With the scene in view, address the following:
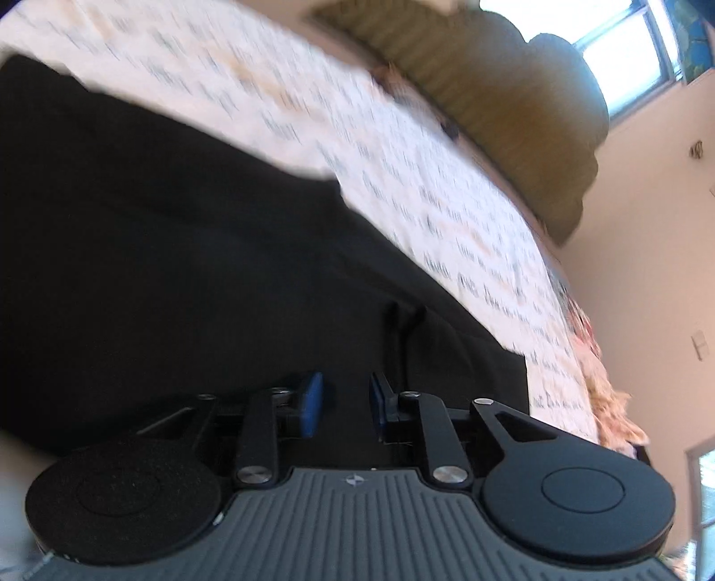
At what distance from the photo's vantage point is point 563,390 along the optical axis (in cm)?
51.3

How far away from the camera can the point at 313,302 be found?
0.196m

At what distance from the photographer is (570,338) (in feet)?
3.088

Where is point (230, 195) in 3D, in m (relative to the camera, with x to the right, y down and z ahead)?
(-0.074, -0.063, 0.185)

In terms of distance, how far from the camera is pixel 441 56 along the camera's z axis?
3.618ft

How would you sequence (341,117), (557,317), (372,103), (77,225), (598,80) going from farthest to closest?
1. (598,80)
2. (557,317)
3. (372,103)
4. (341,117)
5. (77,225)

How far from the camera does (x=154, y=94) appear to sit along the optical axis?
0.189 m

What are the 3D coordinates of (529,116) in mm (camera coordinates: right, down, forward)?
(892, -925, 1328)

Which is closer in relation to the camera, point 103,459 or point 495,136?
point 103,459

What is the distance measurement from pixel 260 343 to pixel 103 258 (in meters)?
0.089

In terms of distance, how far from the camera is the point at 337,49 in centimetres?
109.7

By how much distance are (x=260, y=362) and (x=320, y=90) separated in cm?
38.6

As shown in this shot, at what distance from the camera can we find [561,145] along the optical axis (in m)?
1.458

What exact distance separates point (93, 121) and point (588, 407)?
0.988m

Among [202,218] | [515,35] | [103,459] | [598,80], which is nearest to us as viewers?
[103,459]

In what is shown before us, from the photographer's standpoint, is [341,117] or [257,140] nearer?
[257,140]

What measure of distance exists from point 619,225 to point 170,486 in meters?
2.762

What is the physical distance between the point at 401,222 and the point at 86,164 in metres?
0.301

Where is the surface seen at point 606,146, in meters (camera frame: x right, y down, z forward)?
(1.581, -0.954, 1.463)

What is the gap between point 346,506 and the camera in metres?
0.053

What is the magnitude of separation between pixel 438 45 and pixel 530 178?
3.261ft

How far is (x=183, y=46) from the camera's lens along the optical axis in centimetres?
23.5

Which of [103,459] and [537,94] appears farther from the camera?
[537,94]
